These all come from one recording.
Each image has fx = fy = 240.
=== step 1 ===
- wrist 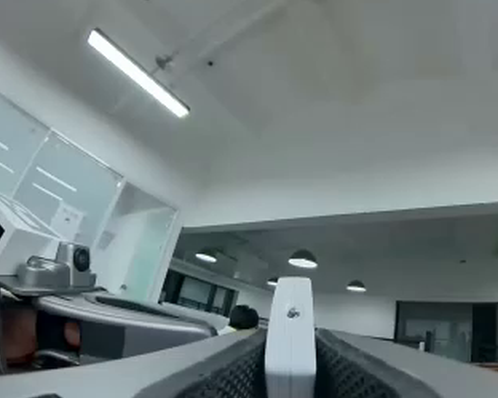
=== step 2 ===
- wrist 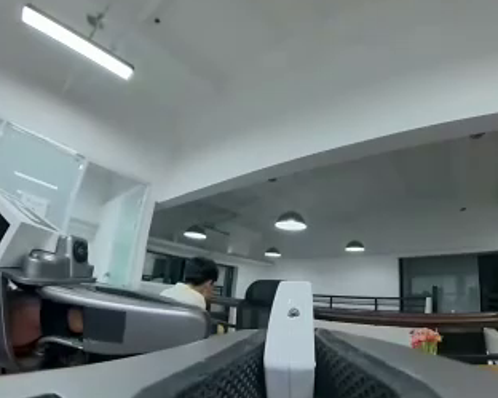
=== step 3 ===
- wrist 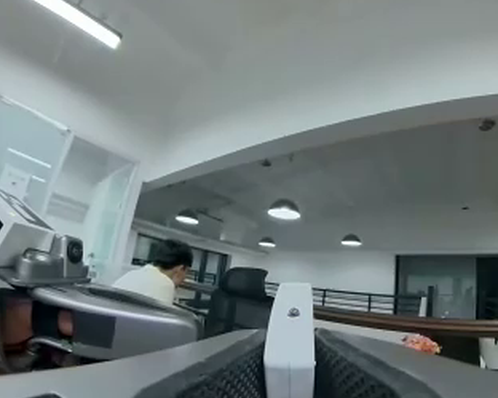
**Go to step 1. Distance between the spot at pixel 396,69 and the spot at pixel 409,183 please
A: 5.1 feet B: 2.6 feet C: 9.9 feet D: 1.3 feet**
A

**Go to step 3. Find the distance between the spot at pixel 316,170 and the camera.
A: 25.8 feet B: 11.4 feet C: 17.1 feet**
C

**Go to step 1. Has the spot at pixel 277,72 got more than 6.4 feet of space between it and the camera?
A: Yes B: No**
A

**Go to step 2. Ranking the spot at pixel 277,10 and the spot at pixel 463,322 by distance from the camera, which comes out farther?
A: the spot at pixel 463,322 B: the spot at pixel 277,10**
B

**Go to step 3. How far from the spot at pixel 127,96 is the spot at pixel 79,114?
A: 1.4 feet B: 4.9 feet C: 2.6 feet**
C

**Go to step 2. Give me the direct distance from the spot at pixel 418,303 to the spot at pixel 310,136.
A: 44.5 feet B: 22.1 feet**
B

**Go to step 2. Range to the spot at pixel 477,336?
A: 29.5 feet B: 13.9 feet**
B

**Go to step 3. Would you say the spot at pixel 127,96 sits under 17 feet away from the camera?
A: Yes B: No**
A

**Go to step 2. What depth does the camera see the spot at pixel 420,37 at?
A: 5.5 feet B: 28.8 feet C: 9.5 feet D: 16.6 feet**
A

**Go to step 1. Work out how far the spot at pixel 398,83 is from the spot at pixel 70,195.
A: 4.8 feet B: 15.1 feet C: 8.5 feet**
B

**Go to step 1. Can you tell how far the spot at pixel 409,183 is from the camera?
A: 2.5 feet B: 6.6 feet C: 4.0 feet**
B

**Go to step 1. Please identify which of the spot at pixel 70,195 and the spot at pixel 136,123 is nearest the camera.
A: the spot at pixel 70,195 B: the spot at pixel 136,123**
A

